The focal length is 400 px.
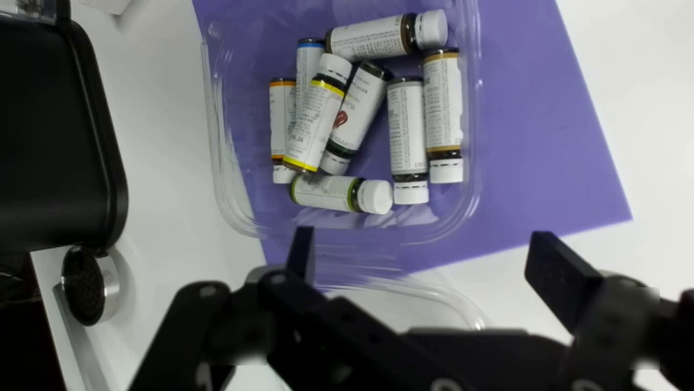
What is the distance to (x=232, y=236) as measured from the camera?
0.364 m

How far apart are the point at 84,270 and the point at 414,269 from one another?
0.370 m

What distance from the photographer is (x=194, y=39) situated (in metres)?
0.367

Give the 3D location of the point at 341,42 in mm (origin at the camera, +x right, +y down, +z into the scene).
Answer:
(-5, -101, 260)

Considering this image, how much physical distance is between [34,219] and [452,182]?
1.299ft

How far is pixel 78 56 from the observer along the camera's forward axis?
449mm

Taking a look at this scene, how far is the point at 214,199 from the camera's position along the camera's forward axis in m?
0.371

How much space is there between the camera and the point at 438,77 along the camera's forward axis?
231 mm

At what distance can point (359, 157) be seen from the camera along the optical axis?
0.286 metres

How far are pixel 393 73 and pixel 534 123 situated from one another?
0.305 ft

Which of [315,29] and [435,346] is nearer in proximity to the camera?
[435,346]

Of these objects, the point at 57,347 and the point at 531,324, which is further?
the point at 57,347

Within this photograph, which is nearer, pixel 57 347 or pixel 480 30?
pixel 480 30

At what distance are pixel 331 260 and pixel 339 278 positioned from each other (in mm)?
15

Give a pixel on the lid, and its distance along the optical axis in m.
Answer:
[453,298], 0.266 m

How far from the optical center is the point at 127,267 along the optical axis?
17.77 inches

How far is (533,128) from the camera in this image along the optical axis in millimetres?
231

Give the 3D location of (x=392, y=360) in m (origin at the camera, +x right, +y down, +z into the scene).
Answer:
(0.008, 0.031, 0.077)
